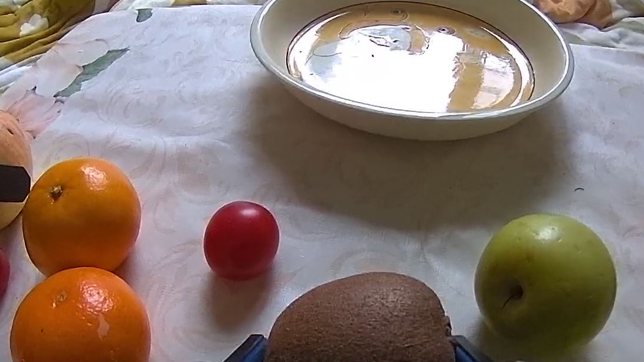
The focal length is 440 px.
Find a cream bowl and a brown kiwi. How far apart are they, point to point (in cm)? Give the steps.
Cream bowl: at (307, 0), depth ≈ 28.3 cm
Brown kiwi: at (363, 346), depth ≈ 11.4 cm
Offset across the image ≈ 20.3 cm
Depth offset = 28.3 - 11.4 = 16.9 cm
Distance = √(offset across the image² + depth offset²) = √(20.3² + 16.9²) = 26.4 cm
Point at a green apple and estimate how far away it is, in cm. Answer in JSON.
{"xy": [546, 280], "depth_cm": 13.4}
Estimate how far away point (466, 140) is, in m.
0.228
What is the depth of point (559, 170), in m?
0.219
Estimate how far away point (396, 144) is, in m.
0.226
